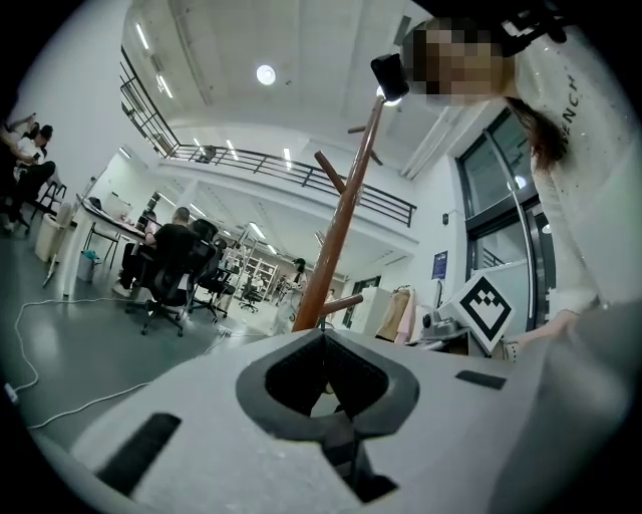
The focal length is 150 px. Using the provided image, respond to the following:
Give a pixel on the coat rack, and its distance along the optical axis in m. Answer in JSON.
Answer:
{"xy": [338, 234], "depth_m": 0.235}

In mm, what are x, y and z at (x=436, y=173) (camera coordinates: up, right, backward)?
(1941, 2721, -2826)

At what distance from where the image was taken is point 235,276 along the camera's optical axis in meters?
3.11

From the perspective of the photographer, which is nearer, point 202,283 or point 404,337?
point 404,337

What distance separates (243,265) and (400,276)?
11.686ft

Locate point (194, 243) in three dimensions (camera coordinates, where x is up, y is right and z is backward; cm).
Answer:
(10.6, -118.0, -115.4)

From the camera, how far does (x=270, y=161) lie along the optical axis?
3.53 metres

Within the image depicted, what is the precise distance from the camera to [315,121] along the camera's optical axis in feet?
11.27

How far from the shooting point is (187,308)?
1.80 meters

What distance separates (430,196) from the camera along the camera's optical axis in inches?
114.05

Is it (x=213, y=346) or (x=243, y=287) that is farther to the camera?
(x=243, y=287)

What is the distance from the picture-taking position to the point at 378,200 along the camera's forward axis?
343.8cm

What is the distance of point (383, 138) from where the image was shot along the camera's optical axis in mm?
3343

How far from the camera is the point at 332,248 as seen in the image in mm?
228

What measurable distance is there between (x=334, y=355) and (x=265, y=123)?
18.732 feet

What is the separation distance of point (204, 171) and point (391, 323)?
536.6 cm

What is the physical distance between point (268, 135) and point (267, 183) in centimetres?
226.4

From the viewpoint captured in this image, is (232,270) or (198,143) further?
(198,143)
